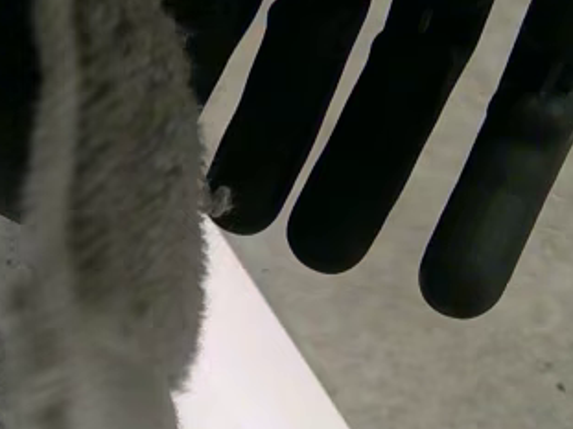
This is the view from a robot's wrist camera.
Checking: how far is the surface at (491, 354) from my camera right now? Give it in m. Roughly 0.701 m.
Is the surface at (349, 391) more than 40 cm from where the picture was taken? Yes.
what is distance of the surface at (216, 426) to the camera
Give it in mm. Roughly 576 mm.
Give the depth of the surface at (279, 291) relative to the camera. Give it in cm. Roughly 77.0 cm.
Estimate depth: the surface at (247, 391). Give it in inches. Roughly 25.3 in.
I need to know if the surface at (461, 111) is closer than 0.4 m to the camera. No.
